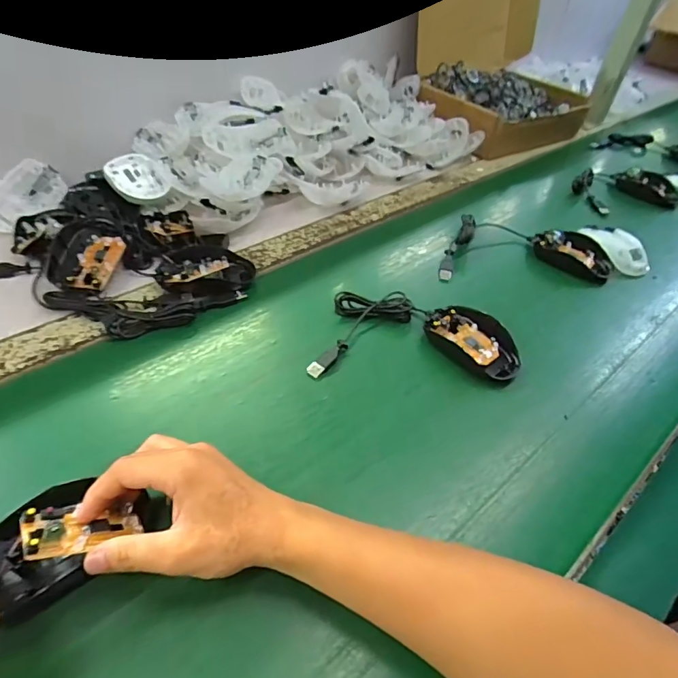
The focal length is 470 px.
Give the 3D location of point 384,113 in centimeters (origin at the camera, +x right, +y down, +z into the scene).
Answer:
(7.4, -36.9, 76.5)

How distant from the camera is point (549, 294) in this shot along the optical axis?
1.855ft

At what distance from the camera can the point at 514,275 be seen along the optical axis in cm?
58.5

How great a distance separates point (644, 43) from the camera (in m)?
1.305

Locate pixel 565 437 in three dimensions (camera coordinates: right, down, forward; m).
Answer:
(0.198, 0.086, 0.410)

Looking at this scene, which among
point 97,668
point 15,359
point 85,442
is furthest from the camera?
point 15,359

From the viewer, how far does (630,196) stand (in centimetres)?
76.3

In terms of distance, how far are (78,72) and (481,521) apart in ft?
3.021

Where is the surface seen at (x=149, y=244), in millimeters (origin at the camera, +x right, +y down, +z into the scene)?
(-219, -110, 540)

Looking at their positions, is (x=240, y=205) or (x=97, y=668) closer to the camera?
(x=97, y=668)

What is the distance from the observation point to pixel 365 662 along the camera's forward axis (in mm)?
279

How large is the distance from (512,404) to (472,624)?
0.231 meters

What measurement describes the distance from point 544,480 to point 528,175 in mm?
577

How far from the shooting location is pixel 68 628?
291 mm

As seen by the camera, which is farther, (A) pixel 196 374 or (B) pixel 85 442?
(A) pixel 196 374

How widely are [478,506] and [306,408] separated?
0.160 m

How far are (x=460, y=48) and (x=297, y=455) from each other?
0.923 meters

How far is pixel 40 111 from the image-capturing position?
786 millimetres

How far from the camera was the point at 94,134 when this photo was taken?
32.85 inches

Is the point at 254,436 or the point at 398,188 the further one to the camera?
the point at 398,188

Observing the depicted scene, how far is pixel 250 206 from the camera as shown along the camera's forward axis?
1.911 ft

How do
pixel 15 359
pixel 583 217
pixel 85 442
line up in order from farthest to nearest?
1. pixel 583 217
2. pixel 15 359
3. pixel 85 442

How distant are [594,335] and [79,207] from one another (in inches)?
25.38
